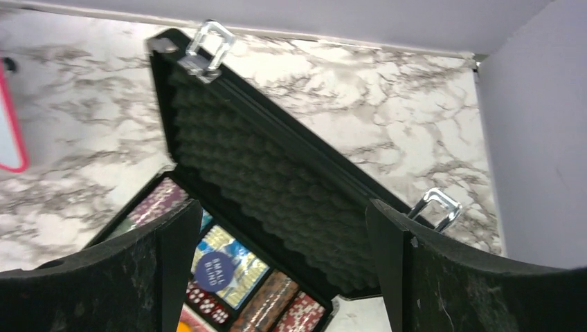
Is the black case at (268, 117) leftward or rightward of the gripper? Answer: Left for the black case at (268, 117).
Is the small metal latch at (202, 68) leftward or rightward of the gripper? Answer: Left for the small metal latch at (202, 68).
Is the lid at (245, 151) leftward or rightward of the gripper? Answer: Left for the lid at (245, 151).
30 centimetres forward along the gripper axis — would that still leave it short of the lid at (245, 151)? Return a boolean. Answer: false
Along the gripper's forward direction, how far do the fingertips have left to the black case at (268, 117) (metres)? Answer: It's 0.091 metres.
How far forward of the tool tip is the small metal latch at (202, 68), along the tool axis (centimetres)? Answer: Roughly 11.2 centimetres.
